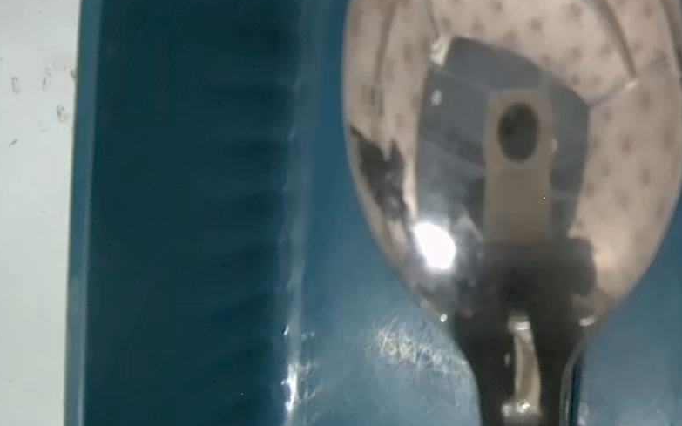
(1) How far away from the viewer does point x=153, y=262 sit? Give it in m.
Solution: 0.172 metres
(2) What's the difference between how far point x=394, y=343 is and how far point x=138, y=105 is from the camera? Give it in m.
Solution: 0.033 metres
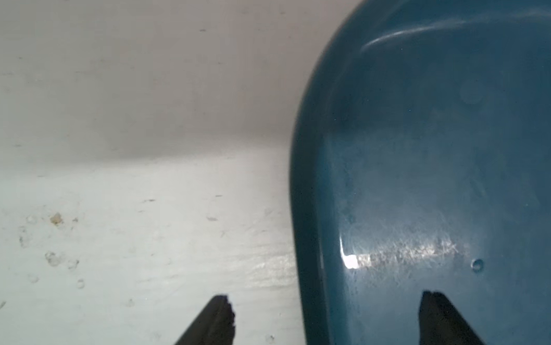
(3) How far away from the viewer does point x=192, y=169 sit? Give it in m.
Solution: 0.144 metres
